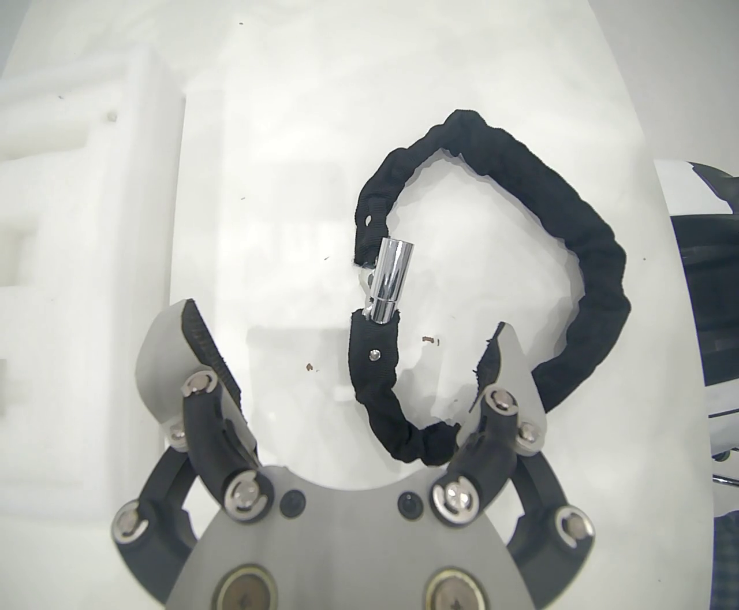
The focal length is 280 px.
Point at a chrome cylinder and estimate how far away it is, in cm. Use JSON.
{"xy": [391, 270], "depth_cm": 15.4}
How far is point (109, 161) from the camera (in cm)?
16.7
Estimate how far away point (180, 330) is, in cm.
8.8
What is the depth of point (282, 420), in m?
0.177
